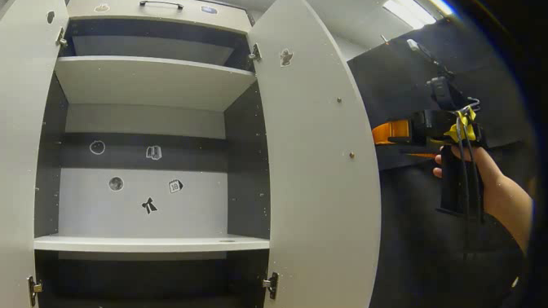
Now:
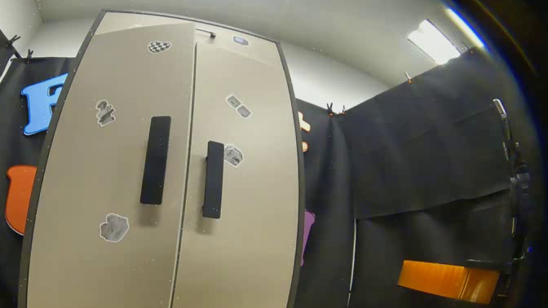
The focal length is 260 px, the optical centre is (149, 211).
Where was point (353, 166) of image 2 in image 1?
hidden
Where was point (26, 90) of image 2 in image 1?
hidden
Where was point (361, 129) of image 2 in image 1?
hidden
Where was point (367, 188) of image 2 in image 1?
hidden
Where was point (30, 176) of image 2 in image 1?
hidden
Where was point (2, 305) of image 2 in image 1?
hidden
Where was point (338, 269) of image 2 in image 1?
hidden
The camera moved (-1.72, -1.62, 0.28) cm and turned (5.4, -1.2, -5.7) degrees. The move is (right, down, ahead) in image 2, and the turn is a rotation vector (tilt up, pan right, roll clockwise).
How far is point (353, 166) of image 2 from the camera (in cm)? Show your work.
In image 1: hidden, so can't triangulate
Depth ≈ 107.3 cm
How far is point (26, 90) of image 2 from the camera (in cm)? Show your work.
In image 1: hidden, so can't triangulate
Depth ≈ 96.8 cm
